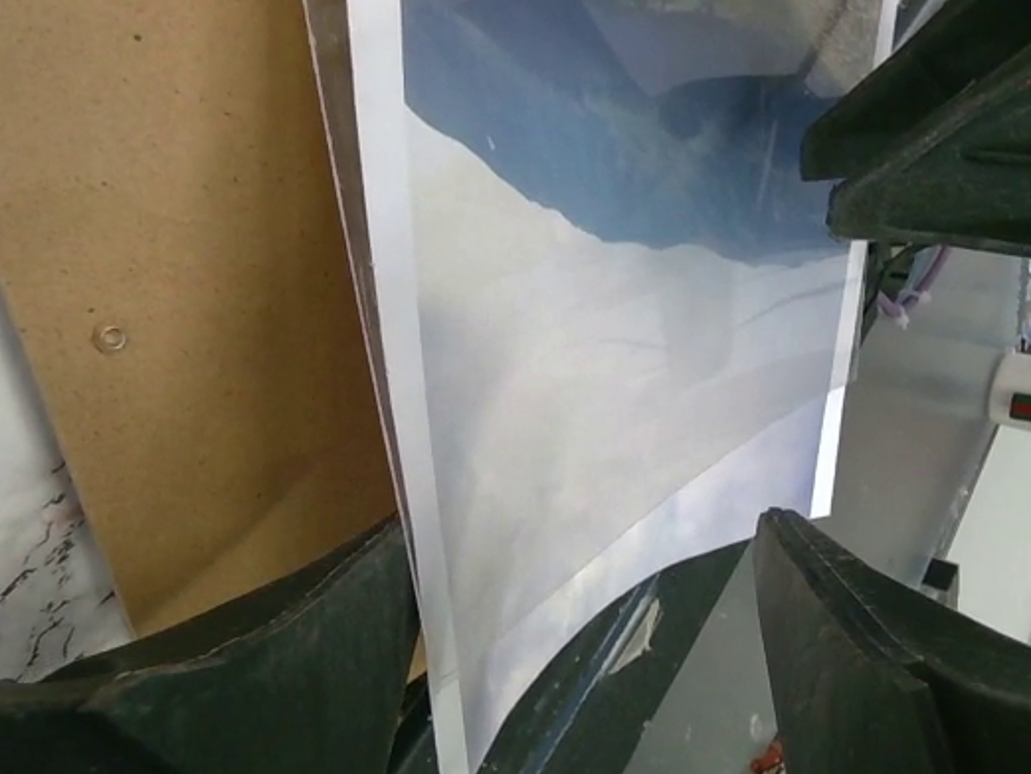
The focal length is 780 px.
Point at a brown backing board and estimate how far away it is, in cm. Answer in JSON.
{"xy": [165, 212], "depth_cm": 12.9}
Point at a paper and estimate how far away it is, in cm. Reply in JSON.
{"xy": [618, 291], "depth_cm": 23.7}
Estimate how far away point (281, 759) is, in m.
0.083
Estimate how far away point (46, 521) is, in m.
0.128
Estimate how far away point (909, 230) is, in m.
0.209
